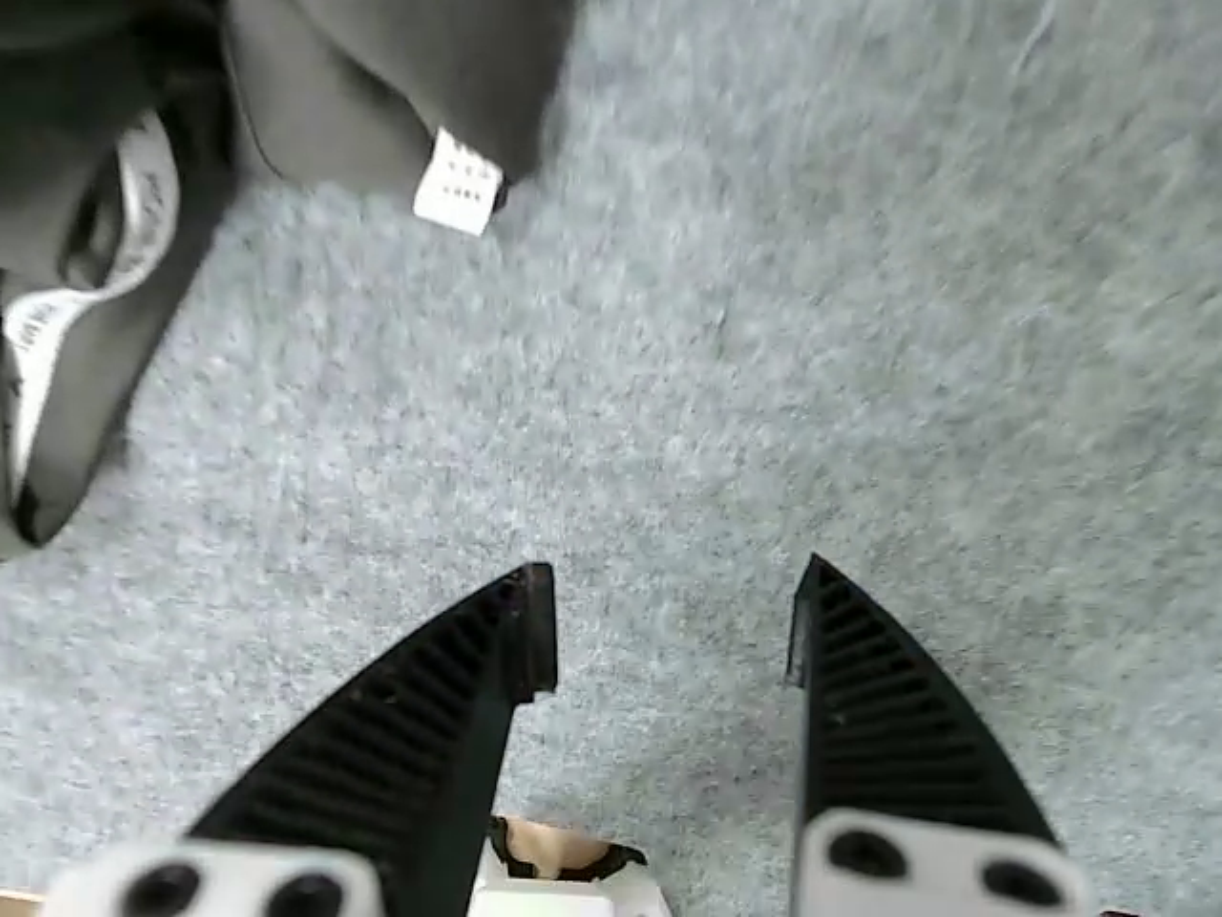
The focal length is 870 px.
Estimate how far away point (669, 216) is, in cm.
17.5
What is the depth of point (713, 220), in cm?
17.5
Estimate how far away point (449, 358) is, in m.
0.191
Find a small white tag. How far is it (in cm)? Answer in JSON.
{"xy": [461, 191], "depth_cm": 15.1}
